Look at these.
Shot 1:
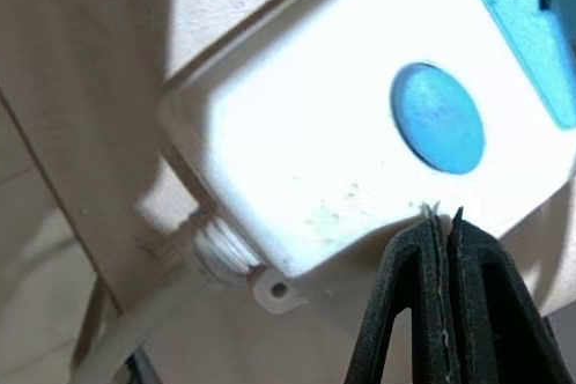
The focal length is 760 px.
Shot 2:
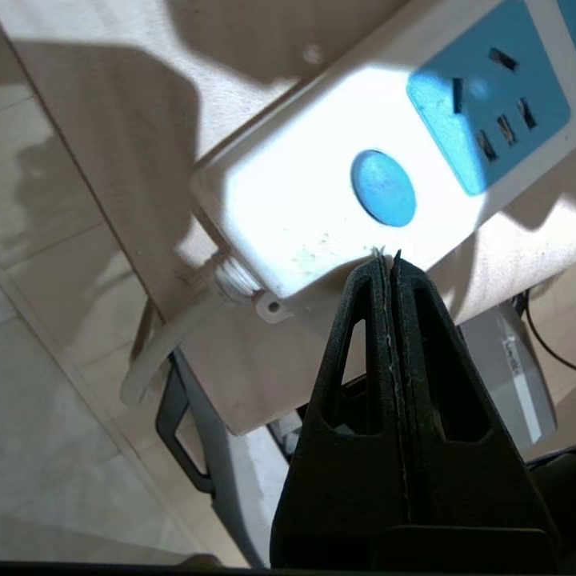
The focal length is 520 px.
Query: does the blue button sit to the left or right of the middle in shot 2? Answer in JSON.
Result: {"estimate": "right"}
